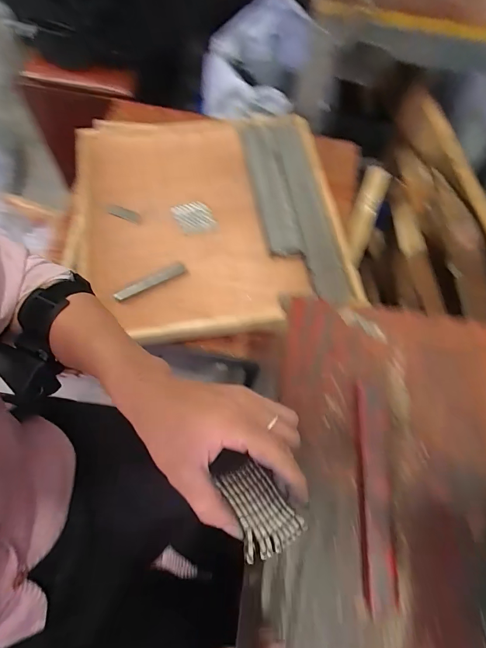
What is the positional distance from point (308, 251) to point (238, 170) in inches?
7.90

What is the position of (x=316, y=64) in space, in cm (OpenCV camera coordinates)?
(13.0, -46.2, 65.2)

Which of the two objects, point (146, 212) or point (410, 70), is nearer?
point (146, 212)

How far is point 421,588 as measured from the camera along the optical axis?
0.825 feet

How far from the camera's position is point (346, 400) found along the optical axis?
0.296 metres

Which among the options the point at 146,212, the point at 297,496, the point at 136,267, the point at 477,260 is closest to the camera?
the point at 297,496

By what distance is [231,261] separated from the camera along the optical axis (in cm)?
56.8

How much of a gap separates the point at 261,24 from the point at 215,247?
2.491 ft

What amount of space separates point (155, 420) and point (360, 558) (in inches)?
6.75

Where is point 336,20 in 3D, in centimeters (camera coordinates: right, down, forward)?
(15.1, -49.3, 59.5)

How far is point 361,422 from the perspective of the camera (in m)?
0.283

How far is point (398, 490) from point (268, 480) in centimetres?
10.3

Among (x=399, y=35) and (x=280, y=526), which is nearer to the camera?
(x=280, y=526)

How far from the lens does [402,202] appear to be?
65.6 cm

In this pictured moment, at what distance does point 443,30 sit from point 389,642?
2.487 feet

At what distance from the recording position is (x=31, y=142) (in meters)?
1.413

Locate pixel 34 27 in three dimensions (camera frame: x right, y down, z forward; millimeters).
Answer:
(-482, -688, 849)

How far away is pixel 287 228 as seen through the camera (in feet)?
1.920

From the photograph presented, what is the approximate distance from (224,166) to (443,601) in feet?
2.038

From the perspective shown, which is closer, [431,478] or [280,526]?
[280,526]

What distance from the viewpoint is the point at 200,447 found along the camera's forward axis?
0.225 meters

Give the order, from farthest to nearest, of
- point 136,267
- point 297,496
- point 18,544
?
point 136,267 > point 18,544 > point 297,496

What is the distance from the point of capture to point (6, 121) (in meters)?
1.387
